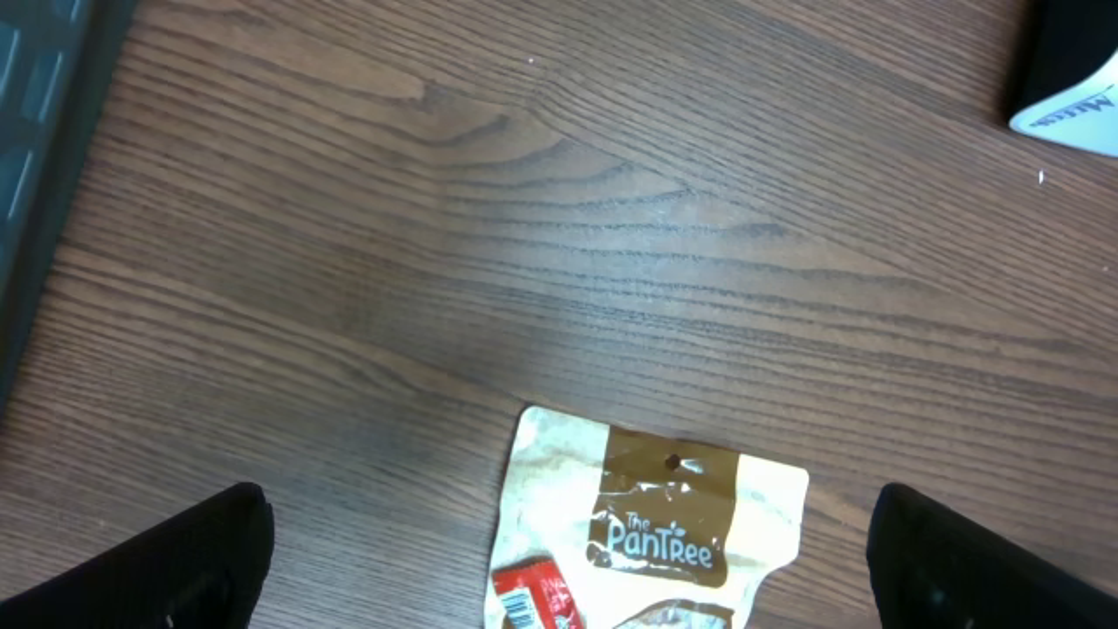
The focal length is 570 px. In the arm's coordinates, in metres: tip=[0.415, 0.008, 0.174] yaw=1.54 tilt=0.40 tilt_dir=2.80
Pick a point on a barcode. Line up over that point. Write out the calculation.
Barcode: at (517, 603)
Spot straight below the gripper: (512, 357)
Error right in the image ≈ 0.002 m
Error up in the image ≈ -0.113 m
Image right, in the arm's axes = (cos(yaw), sin(yaw)) = (cos(1.54), sin(1.54)) = (0.031, 1.000)
Image up, in the arm's axes = (-sin(yaw), cos(yaw)) = (-1.000, 0.031)
Move = error right × image right + error up × image up = 0.002 × (0.031, 1.000) + (-0.113) × (-1.000, 0.031) = (0.113, -0.002) m
Goal = tip + move = (0.415, 0.008) + (0.113, -0.002) = (0.528, 0.006) m
Length of the move = √(0.113² + (-0.002)²) = 0.113 m
Lined up to begin with (within 0.02 m)? 0.113 ≥ 0.02, so no
